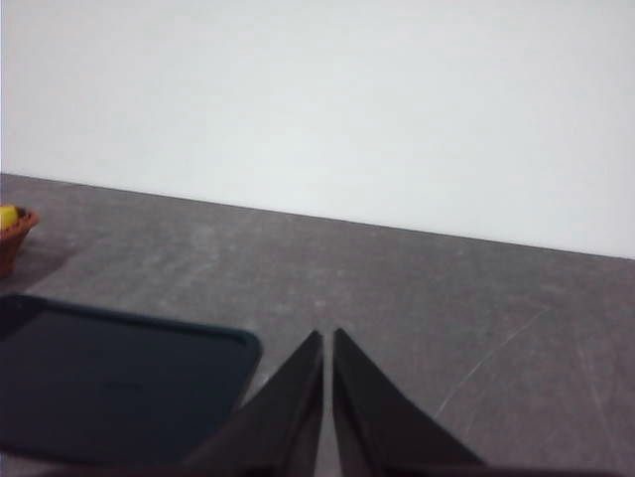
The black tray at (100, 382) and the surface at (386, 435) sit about 14 inches from each other.
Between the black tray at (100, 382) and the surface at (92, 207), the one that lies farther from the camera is the surface at (92, 207).
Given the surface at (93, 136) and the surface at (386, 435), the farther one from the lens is the surface at (93, 136).
